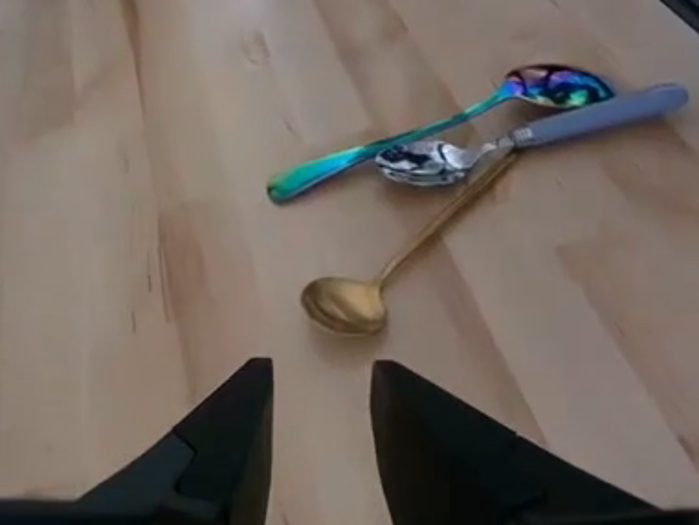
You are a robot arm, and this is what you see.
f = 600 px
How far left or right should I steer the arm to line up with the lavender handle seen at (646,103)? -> The horizontal offset in the image from the tool tip to the lavender handle seen at (646,103) is 18.2cm to the right.
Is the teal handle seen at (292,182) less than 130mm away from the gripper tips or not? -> No
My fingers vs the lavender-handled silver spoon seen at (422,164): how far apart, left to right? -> I need to move sideways to line up with the lavender-handled silver spoon seen at (422,164), and the move is 6.5cm to the right.
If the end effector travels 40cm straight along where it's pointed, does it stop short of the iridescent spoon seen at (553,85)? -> No
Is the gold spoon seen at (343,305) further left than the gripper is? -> No
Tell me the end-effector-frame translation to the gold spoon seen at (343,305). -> The hand-frame displacement from the fingertips to the gold spoon seen at (343,305) is 1.9cm to the right, 4.2cm down and 15.2cm forward.
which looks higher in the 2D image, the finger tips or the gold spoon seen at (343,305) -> The gold spoon seen at (343,305) is higher in the 2D image.
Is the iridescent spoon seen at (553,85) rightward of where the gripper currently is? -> Yes
